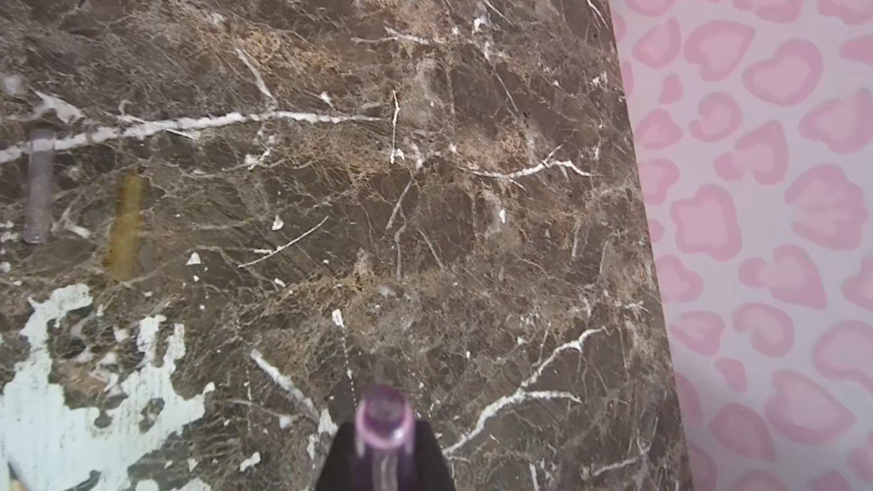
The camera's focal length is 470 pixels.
What's the depth of the purple translucent cap at x=386, y=423 in this frame?

3.2 inches

How far should the jaws open to grab the purple translucent cap at x=386, y=423?

0.4 inches

